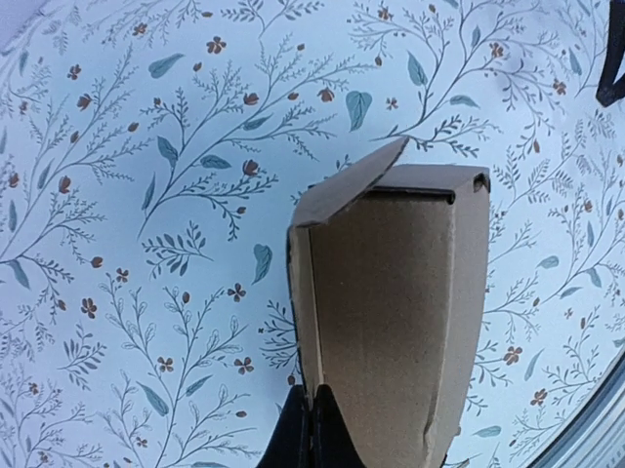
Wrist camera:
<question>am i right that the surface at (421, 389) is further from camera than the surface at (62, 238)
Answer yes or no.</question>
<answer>No</answer>
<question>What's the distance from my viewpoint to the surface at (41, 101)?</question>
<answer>0.231 m</answer>
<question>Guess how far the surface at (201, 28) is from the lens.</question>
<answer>0.234 m</answer>
